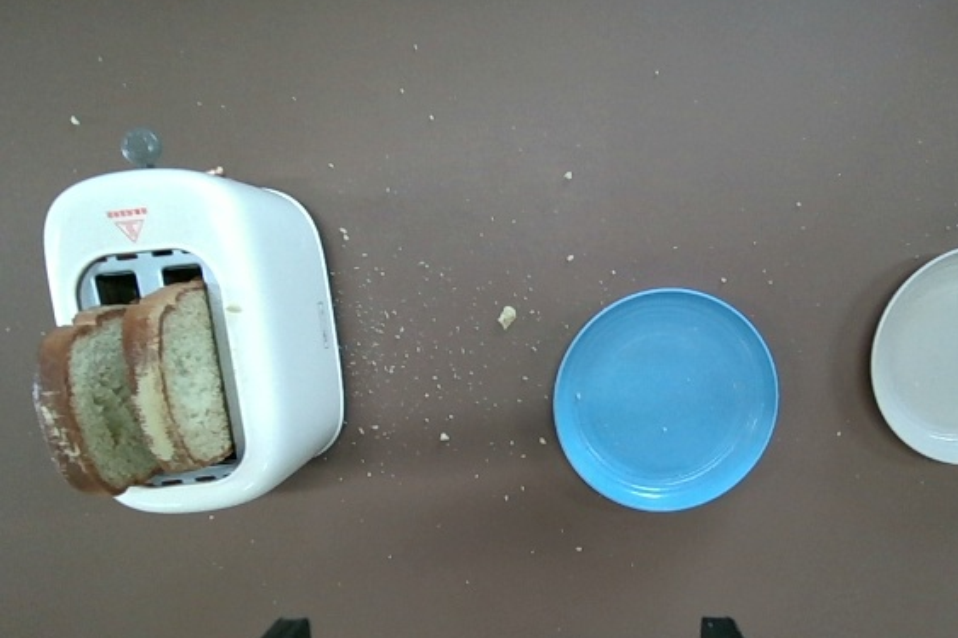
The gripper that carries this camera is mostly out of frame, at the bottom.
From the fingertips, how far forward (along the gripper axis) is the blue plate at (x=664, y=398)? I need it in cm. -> About 43.2 centimeters.
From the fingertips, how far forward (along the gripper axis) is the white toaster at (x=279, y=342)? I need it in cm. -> About 28.1 centimeters.
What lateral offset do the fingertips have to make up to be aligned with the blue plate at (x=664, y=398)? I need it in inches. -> 4.4 inches to the right.
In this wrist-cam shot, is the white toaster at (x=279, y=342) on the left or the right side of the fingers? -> Left.
